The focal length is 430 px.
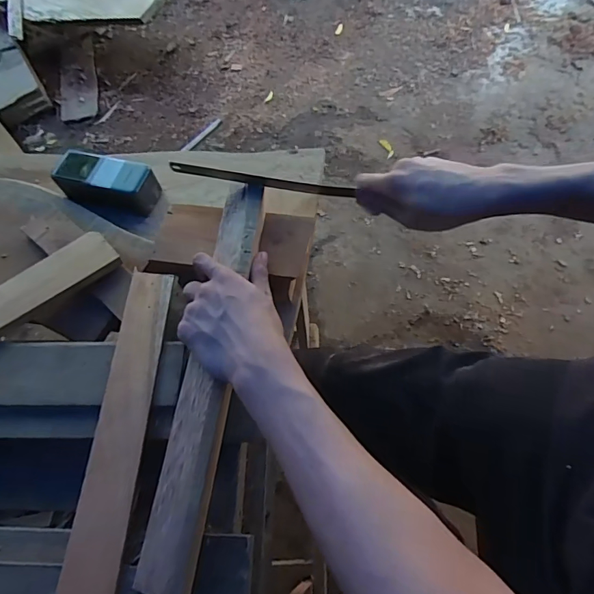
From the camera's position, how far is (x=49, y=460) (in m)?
0.475

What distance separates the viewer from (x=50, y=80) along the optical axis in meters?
1.775

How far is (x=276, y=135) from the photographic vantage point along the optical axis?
1.577m

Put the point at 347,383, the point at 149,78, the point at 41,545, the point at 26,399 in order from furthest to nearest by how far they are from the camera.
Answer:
the point at 149,78
the point at 347,383
the point at 26,399
the point at 41,545

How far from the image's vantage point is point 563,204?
1.331 feet

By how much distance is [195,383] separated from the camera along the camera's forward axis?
1.322 feet

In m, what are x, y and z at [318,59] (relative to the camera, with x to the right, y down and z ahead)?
(0.090, -0.975, 1.759)

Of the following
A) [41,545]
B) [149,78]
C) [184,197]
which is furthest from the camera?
[149,78]

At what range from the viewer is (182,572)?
0.331 m

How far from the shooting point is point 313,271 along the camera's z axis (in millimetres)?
1284

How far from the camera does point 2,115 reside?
154.4 cm

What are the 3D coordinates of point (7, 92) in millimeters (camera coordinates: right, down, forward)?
(-1027, -726, 1542)

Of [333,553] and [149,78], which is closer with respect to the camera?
[333,553]

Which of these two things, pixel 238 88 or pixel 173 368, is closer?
pixel 173 368

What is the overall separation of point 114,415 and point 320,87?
5.236 ft

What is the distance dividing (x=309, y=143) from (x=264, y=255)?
1196mm

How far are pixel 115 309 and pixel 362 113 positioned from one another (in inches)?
54.51

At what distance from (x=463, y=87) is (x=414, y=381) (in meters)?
1.542

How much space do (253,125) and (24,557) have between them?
58.92 inches

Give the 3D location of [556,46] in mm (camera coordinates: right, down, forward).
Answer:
(1043, -1005, 1707)

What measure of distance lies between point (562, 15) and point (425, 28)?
592 mm

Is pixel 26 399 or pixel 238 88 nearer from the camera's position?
pixel 26 399

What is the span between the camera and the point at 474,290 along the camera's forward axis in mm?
1218
